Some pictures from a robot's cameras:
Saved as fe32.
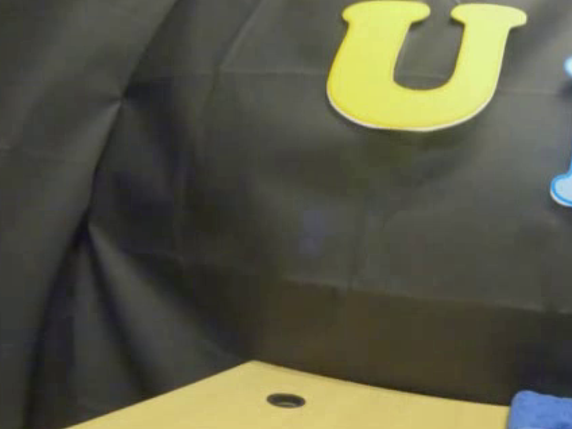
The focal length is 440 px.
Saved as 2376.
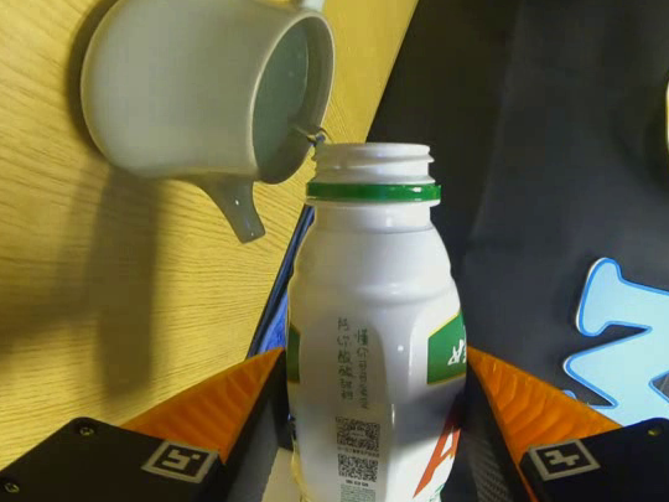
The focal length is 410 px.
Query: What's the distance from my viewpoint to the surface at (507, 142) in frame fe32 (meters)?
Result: 0.613m
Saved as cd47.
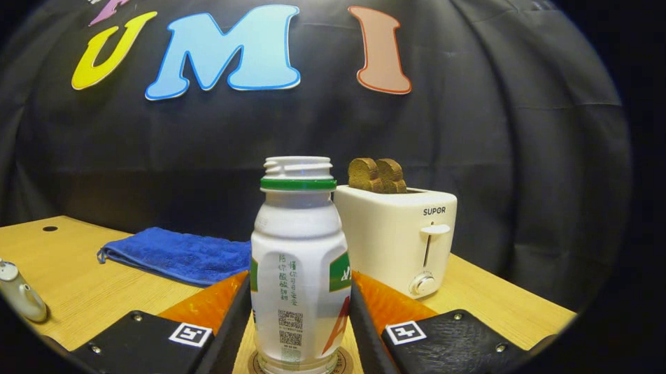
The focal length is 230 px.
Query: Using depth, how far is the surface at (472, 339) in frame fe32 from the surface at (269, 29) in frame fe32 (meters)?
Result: 0.803m
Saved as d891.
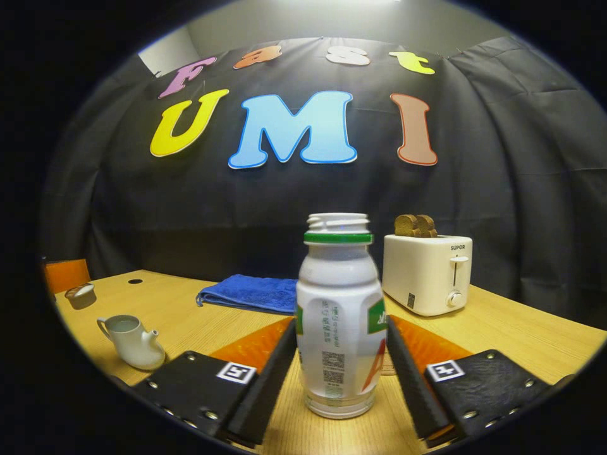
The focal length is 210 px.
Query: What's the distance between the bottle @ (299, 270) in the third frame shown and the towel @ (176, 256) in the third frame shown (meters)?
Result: 0.339m
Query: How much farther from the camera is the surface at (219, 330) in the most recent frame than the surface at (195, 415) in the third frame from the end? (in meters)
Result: 0.192m
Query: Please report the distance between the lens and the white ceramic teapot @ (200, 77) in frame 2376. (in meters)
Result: 0.091m
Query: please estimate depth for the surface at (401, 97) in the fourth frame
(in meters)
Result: 0.520m
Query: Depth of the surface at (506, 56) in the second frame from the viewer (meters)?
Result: 0.573m
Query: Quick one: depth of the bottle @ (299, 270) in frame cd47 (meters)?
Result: 0.094m
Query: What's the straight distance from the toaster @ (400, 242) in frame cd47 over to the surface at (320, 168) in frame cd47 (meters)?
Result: 0.177m
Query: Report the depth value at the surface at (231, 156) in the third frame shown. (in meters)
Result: 0.419m
